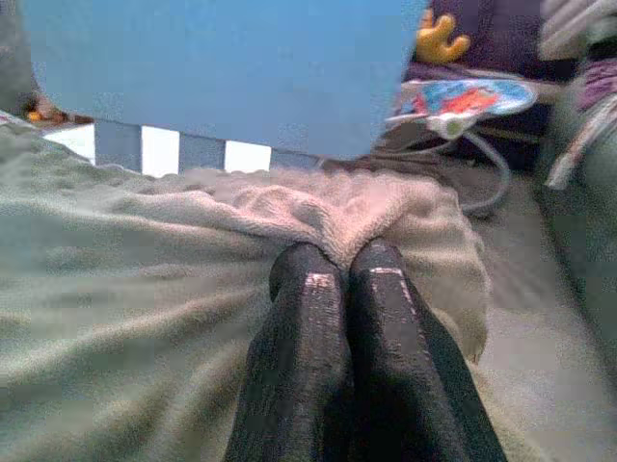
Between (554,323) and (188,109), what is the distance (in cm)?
89.2

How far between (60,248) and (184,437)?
0.080 metres

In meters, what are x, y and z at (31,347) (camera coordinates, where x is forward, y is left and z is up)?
(0.092, 0.065, -0.028)

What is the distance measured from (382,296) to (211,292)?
0.059 m

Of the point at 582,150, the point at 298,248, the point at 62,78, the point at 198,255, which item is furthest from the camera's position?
the point at 582,150

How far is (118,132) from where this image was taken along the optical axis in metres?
0.381

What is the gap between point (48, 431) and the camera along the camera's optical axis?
7.8 cm

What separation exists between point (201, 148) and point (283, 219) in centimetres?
29.4

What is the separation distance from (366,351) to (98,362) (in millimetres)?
63

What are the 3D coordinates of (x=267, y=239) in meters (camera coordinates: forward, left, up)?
(0.110, 0.012, -0.003)

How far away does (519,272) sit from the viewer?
1.007m

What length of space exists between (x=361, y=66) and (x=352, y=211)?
0.814 ft

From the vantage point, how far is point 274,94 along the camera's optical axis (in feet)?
1.120

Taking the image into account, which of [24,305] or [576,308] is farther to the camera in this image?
[576,308]

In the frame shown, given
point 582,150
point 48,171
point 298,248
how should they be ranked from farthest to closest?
point 582,150 → point 48,171 → point 298,248

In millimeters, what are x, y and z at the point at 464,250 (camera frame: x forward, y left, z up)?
(122, -48, -7)

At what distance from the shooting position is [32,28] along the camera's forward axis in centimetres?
35.4

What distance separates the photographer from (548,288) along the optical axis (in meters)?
0.966

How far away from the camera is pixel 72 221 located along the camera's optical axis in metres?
0.132

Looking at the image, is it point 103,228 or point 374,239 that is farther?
point 103,228

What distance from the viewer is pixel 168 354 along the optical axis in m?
0.093

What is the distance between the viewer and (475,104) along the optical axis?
1241mm
